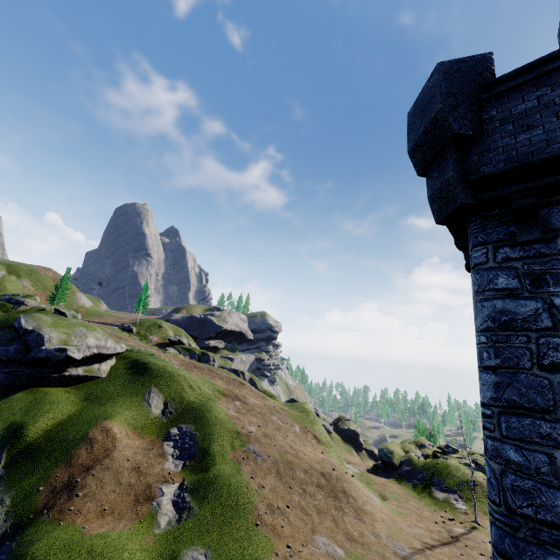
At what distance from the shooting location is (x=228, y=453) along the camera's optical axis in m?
24.7

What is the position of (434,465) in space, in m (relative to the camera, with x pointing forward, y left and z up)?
(32.12, -17.72, -21.33)

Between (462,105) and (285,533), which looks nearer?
(462,105)

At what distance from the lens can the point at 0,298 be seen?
43844mm

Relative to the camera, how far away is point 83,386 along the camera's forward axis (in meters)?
31.2

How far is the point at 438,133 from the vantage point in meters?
5.71

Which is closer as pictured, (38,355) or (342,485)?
(342,485)

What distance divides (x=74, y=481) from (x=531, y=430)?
27429 millimetres

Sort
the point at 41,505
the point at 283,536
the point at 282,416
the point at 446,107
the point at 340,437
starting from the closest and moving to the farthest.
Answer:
the point at 446,107, the point at 283,536, the point at 41,505, the point at 282,416, the point at 340,437

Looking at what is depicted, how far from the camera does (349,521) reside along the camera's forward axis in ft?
64.8

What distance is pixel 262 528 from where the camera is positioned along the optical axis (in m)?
17.7

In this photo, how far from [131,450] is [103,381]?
38.5 feet

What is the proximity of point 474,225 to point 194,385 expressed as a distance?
36.2 metres

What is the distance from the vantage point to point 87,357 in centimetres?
3275

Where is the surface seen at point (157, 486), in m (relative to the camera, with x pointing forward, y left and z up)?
(21.06, 9.25, -15.57)

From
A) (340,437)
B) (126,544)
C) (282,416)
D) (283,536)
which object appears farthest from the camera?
(340,437)

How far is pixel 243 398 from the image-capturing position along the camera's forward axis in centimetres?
3756

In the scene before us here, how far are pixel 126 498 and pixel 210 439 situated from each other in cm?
765

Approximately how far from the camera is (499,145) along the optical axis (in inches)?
202

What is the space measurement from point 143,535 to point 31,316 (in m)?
25.9

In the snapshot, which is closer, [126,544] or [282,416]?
[126,544]

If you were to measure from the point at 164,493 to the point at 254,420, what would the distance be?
12.3 m

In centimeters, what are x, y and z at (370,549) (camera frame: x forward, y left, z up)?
(1756, -568, -1688)
